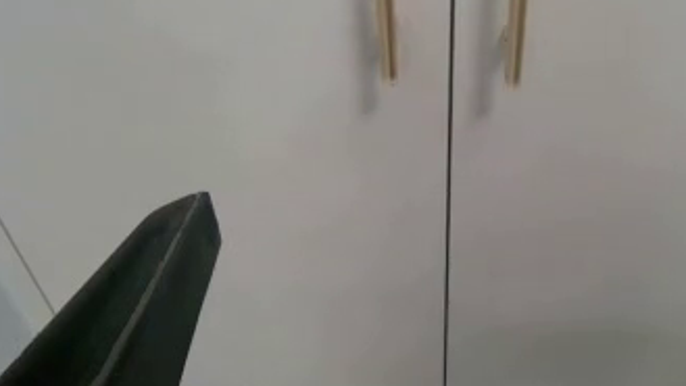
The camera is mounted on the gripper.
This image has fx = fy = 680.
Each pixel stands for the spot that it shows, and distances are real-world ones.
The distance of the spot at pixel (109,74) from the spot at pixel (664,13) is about three hundred fifty-six millimetres.
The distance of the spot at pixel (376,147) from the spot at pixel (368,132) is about thirteen millimetres.
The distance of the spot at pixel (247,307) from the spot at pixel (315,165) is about one hundred eighty millimetres.
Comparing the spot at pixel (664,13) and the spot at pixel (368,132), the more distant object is the spot at pixel (368,132).
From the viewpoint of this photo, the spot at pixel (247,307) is six hundred nineteen millimetres away.
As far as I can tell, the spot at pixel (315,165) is five hundred five millimetres from the camera.
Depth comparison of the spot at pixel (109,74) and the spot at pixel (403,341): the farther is the spot at pixel (403,341).
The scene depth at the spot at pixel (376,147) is four hundred eighty-seven millimetres.
